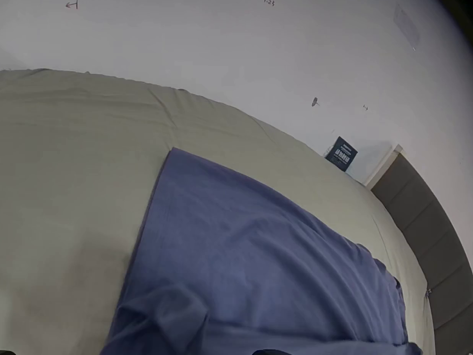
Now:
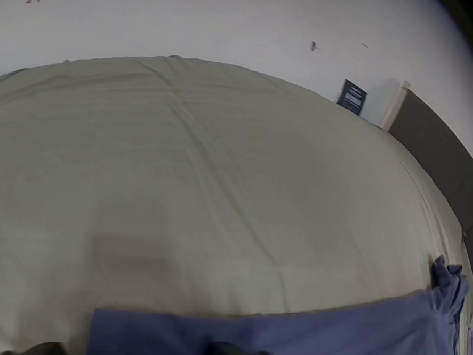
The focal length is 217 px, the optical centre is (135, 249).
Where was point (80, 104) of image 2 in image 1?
[99, 121]
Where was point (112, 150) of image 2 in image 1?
[122, 166]
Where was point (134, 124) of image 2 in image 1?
[141, 149]
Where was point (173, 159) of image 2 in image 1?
[167, 182]
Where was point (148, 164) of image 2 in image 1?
[148, 182]
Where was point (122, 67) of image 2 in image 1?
[136, 94]
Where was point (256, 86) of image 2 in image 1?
[246, 132]
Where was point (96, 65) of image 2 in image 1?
[113, 85]
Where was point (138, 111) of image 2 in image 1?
[145, 139]
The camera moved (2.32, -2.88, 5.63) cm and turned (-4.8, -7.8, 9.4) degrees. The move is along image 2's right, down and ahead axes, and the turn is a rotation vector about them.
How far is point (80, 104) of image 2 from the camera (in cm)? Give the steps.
Match in image 1: (99, 121)
Lens distortion: too large to triangulate
Depth by eye ≈ 26.1 cm
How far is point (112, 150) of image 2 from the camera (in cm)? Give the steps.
Match in image 1: (122, 166)
Lens distortion: too large to triangulate
Depth by eye ≈ 19.6 cm
